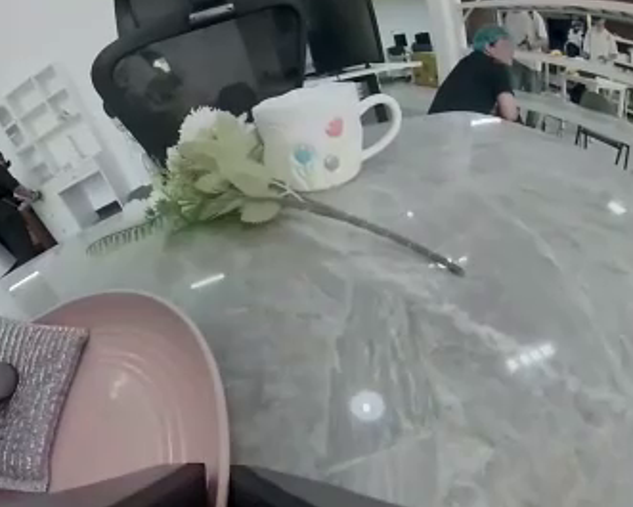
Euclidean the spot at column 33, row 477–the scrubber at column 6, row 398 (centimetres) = 5.4
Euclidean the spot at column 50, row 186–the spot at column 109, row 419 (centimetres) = 369.6
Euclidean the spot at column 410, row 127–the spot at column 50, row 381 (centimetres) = 50.3
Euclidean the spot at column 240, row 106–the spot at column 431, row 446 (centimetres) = 76.9
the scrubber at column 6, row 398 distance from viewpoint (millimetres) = 93
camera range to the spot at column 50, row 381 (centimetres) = 11.9
